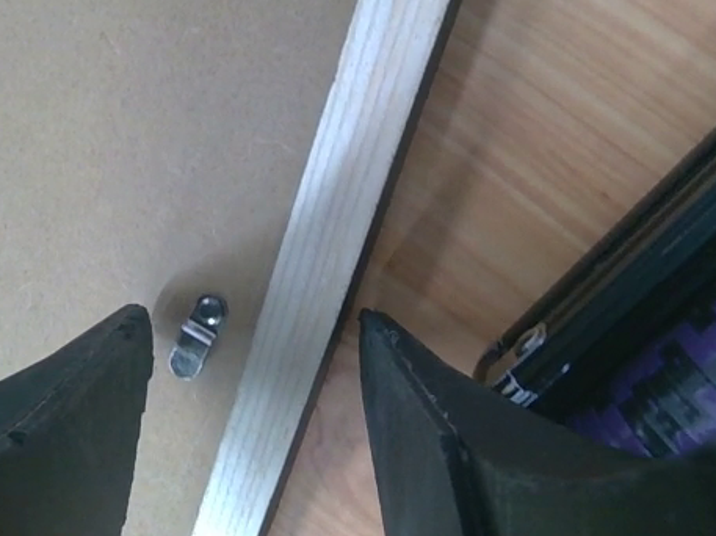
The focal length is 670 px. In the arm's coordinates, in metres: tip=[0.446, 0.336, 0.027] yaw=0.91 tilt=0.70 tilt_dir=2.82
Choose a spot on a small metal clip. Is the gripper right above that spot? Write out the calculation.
Small metal clip: at (206, 318)
Spot straight below the gripper: (257, 321)
Offset right in the image ~ -0.014 m
Offset up in the image ~ -0.002 m
Image right, in the arm's axes = (cos(yaw), sin(yaw)) = (cos(0.91), sin(0.91)) = (0.614, 0.790)
Image up, in the arm's axes = (-sin(yaw), cos(yaw)) = (-0.790, 0.614)
Move = offset right * image right + offset up * image up = -0.014 * (0.614, 0.790) + (-0.002) * (-0.790, 0.614) = (-0.007, -0.012) m
Target = tip + move = (0.446, 0.336) + (-0.007, -0.012) = (0.439, 0.324) m
Distance to move = sqrt((-0.007)**2 + (-0.012)**2) = 0.014 m
Lined up (within 0.02 m)? 0.014 < 0.02, so yes
